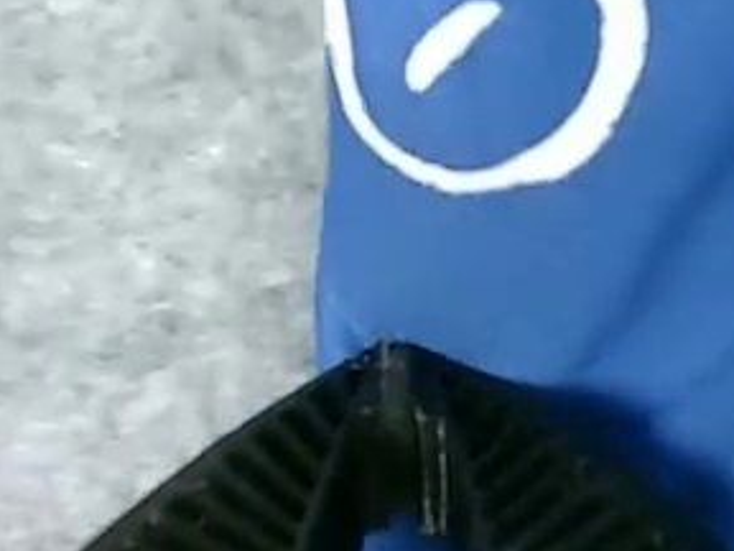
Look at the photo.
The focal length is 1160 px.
Camera distance of point (475, 139)? Round it.

0.11 meters.

Where along the depth axis is point (342, 128), counting from the camera? Round it.

0.11 meters.

Estimate how far from the lens point (131, 274) is. Round it.

0.13 meters.

What's the length of the vector from point (253, 483) to point (212, 110)? Round it.

0.04 meters.

From where this photo was taken, how far away is point (584, 322)? Round it.

0.11 meters.

